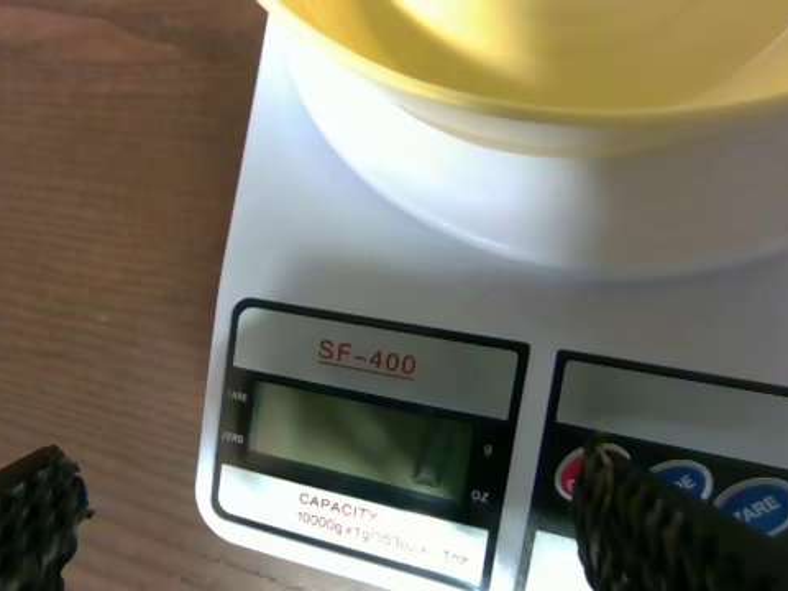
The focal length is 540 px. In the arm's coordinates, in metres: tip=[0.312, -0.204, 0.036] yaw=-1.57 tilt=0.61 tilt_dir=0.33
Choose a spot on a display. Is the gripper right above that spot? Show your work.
Display: pixel (399, 448)
Going straight down, the gripper lands at: (354, 457)
Offset right in the picture ≈ 0.011 m
Offset up in the picture ≈ 0.002 m
Picture right, in the arm's axes = (cos(yaw), sin(yaw)) = (cos(-1.57), sin(-1.57)) = (0.001, -1.000)
Picture up, in the arm's axes = (-sin(yaw), cos(yaw)) = (1.000, 0.001)
Move = offset right × picture right + offset up × picture up = 0.011 × (0.001, -1.000) + 0.002 × (1.000, 0.001) = (0.002, -0.011) m
Goal = tip + move = (0.312, -0.204) + (0.002, -0.011) = (0.314, -0.215) m
Length of the move = √(0.002² + (-0.011)²) = 0.011 m
Lined up (within 0.02 m)? 0.011 < 0.02, so yes
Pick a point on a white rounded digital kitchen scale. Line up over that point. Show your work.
White rounded digital kitchen scale: pixel (426, 363)
Going straight down, the gripper lands at: (354, 457)
Offset right in the picture ≈ 0.017 m
Offset up in the picture ≈ 0.021 m
Picture right, in the arm's axes = (cos(yaw), sin(yaw)) = (cos(-1.57), sin(-1.57)) = (0.001, -1.000)
Picture up, in the arm's axes = (-sin(yaw), cos(yaw)) = (1.000, 0.001)
Move = offset right × picture right + offset up × picture up = 0.017 × (0.001, -1.000) + 0.021 × (1.000, 0.001) = (0.021, -0.017) m
Goal = tip + move = (0.312, -0.204) + (0.021, -0.017) = (0.333, -0.221) m
Length of the move = √(0.021² + (-0.017)²) = 0.027 m
Lined up to begin with (within 0.02 m)? 0.027 ≥ 0.02, so no
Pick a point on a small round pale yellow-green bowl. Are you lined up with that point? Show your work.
Small round pale yellow-green bowl: pixel (698, 46)
Going straight down, the gripper lands at: (354, 457)
Offset right in the picture ≈ 0.067 m
Offset up in the picture ≈ 0.078 m
Picture right, in the arm's axes = (cos(yaw), sin(yaw)) = (cos(-1.57), sin(-1.57)) = (0.001, -1.000)
Picture up, in the arm's axes = (-sin(yaw), cos(yaw)) = (1.000, 0.001)
Move = offset right × picture right + offset up × picture up = 0.067 × (0.001, -1.000) + 0.078 × (1.000, 0.001) = (0.078, -0.067) m
Goal = tip + move = (0.312, -0.204) + (0.078, -0.067) = (0.390, -0.271) m
Length of the move = √(0.078² + (-0.067)²) = 0.103 m
Lined up (within 0.02 m)? 0.103 ≥ 0.02, so no
